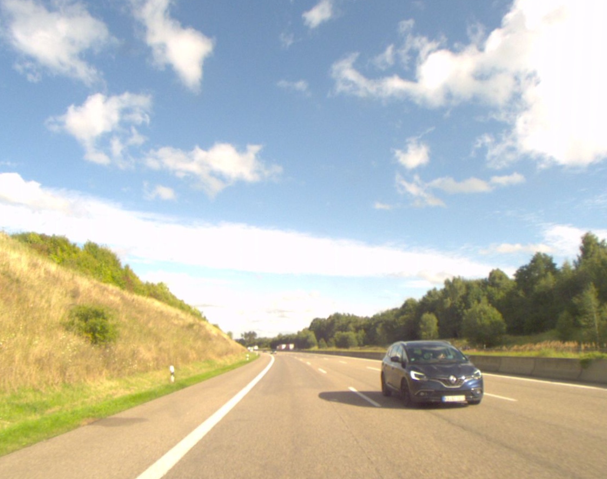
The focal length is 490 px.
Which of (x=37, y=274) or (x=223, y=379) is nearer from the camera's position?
(x=223, y=379)

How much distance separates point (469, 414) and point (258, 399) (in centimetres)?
707

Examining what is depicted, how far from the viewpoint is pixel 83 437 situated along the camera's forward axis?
30.3 feet

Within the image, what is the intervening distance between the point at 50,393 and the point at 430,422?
1305 centimetres

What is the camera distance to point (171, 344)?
4141cm

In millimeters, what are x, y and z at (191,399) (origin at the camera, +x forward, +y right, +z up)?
(15849, -3841, -5407)

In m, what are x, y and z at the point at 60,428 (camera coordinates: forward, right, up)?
(9.74, -5.21, -3.99)

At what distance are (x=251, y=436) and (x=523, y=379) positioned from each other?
15283 millimetres

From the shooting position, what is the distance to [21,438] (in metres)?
8.70

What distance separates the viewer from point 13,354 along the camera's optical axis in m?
16.6

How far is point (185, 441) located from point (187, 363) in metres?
32.0

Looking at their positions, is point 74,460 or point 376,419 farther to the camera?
point 376,419

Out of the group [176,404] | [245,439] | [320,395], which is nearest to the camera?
[245,439]

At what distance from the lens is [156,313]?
192ft

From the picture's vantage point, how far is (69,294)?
34.3m

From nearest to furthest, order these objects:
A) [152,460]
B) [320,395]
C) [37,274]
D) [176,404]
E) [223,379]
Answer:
[152,460] → [176,404] → [320,395] → [223,379] → [37,274]

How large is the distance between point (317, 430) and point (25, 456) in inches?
210

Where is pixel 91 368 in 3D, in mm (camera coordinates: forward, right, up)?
(19766, -8965, -5383)

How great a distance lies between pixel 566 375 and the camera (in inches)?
733

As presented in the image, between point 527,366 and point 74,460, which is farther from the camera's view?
point 527,366

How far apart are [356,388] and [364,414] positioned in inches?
271

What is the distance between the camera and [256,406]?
1357 cm

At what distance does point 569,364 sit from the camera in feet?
61.0
